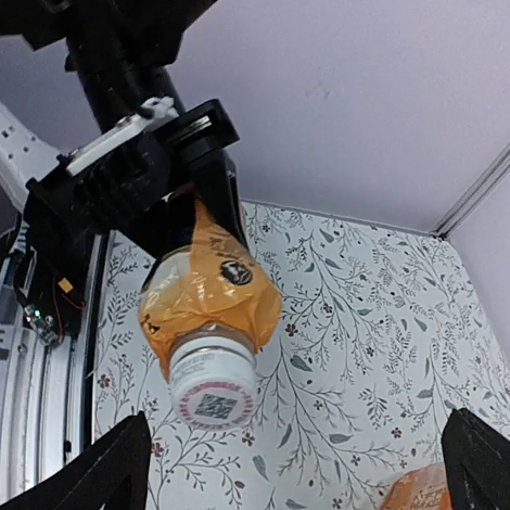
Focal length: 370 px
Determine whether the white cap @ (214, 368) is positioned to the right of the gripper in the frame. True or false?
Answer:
false
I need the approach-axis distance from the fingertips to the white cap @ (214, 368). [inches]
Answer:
0.8
